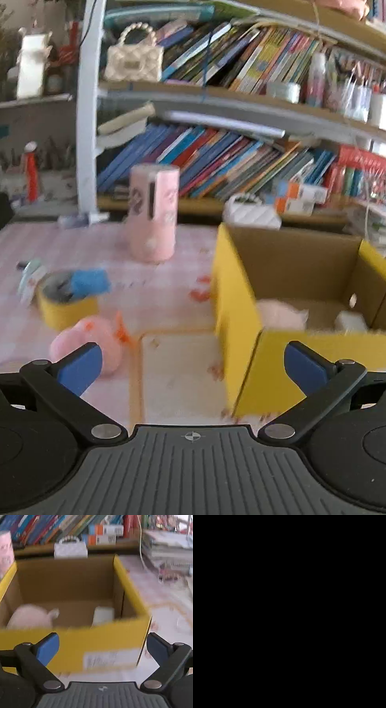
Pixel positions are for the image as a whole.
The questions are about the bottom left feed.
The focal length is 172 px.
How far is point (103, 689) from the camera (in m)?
0.054
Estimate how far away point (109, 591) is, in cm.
42.9
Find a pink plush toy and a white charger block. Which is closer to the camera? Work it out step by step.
Pink plush toy: pixel (30, 615), depth: about 28.5 cm
White charger block: pixel (103, 614), depth: about 35.1 cm
Compare the depths: 28.5 < 35.1
Answer: pink plush toy
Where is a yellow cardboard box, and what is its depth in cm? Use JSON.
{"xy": [108, 644], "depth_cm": 22.5}
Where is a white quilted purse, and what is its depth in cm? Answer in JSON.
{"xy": [70, 550], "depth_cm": 60.8}
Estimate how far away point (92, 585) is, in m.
0.412
